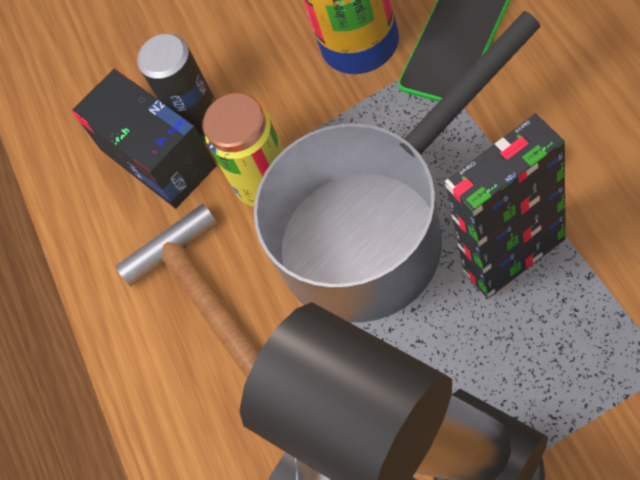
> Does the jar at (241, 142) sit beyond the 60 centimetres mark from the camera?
Yes.
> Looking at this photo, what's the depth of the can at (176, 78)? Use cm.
Approx. 109.7 centimetres.
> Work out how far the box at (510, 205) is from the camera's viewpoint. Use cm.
Approx. 93.3 centimetres.
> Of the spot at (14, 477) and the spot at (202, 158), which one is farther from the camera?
The spot at (14, 477).
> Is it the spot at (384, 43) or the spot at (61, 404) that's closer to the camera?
The spot at (384, 43).
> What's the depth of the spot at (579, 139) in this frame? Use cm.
Approx. 111.6 centimetres.
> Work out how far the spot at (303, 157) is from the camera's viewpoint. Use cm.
Approx. 109.1 centimetres.
